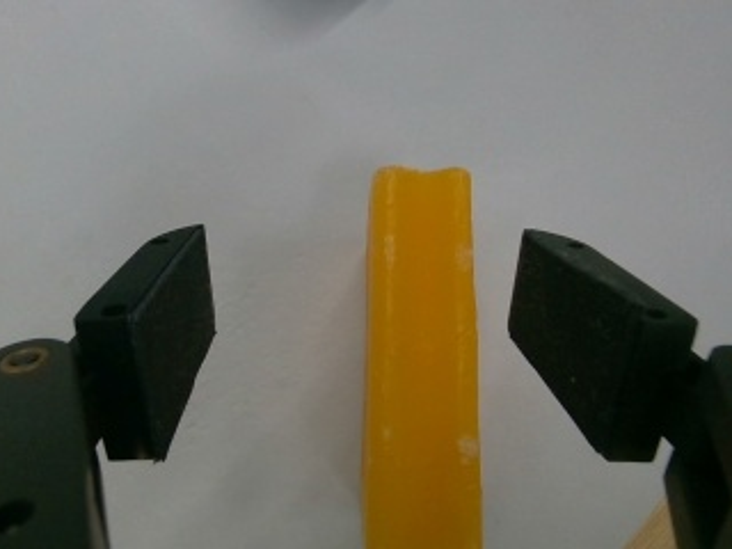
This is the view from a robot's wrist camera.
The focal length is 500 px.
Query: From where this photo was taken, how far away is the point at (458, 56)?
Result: about 0.236 m
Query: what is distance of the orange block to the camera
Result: about 0.131 m
